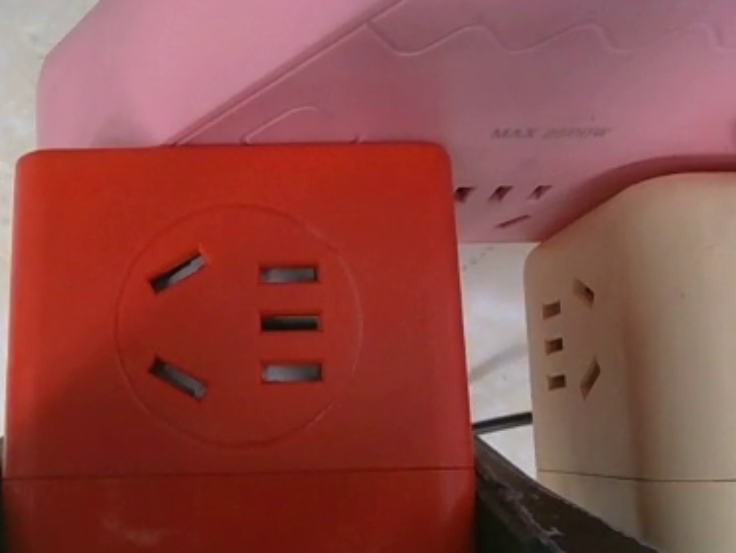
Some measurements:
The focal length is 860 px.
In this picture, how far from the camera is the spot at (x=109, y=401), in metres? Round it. 0.10 m
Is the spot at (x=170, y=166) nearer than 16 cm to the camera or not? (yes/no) Yes
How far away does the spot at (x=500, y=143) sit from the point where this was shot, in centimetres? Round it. 12 cm
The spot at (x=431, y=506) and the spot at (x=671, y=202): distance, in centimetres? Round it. 5 cm
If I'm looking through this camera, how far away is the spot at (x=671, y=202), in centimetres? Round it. 12 cm
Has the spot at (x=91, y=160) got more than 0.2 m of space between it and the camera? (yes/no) No
